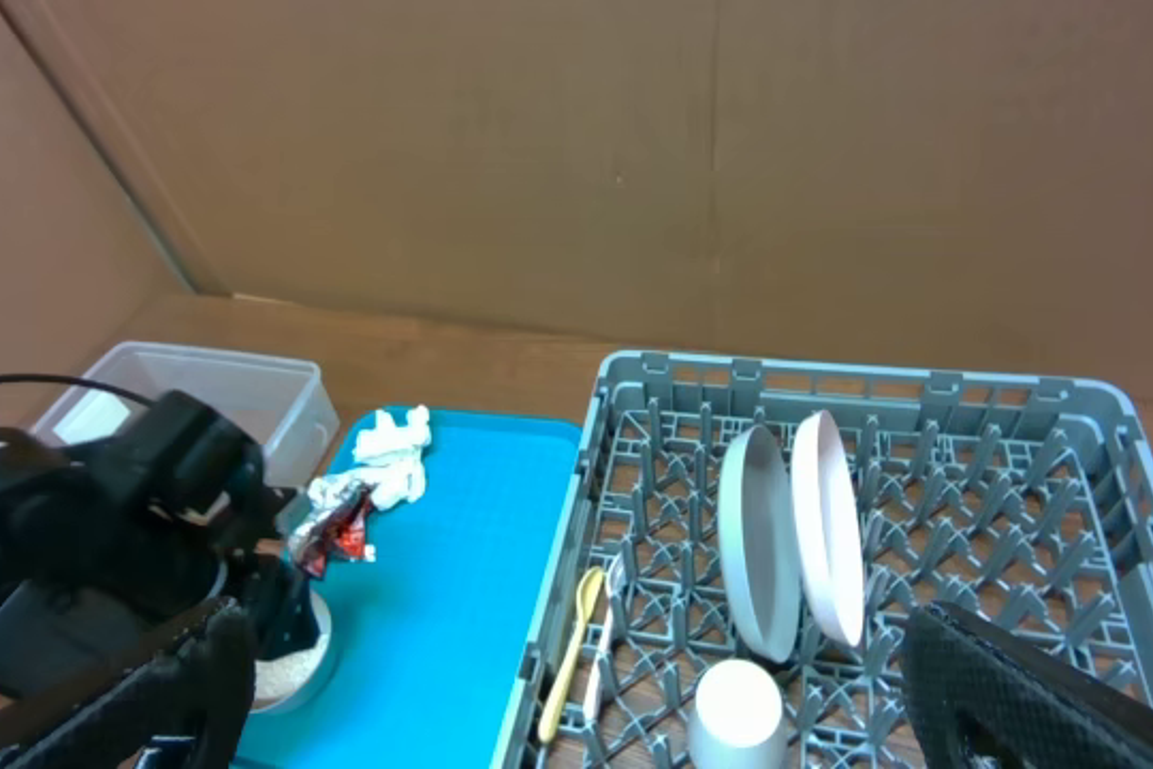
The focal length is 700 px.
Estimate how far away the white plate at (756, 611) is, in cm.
51.4
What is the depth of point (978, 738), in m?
0.080
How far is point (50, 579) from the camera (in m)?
0.373
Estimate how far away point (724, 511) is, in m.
0.491
